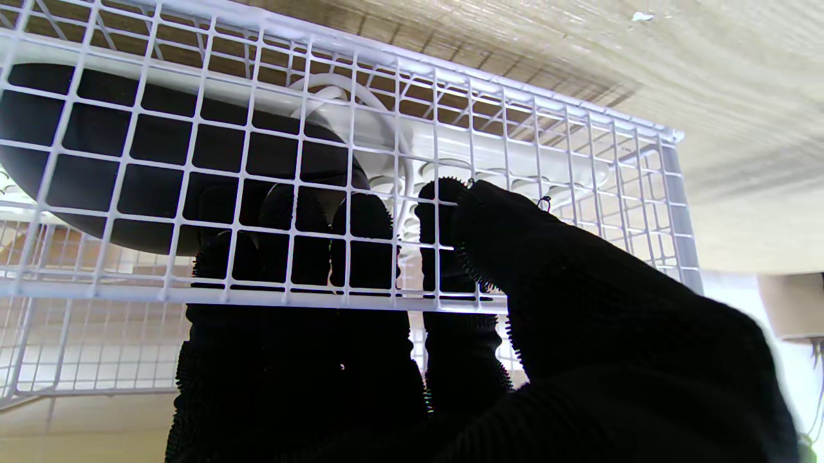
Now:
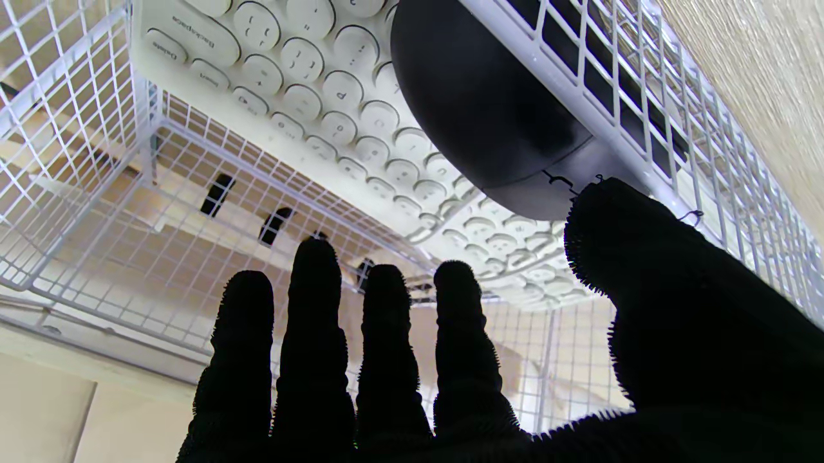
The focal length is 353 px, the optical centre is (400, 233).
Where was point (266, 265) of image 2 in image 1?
hidden
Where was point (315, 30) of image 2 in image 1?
out of view
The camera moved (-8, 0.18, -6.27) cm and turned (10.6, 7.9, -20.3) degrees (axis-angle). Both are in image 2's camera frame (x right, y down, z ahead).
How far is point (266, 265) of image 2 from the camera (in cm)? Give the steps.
In image 1: hidden, so can't triangulate
Depth ≈ 44.3 cm
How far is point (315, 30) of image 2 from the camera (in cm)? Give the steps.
In image 1: out of view, so can't triangulate
Depth ≈ 13.0 cm
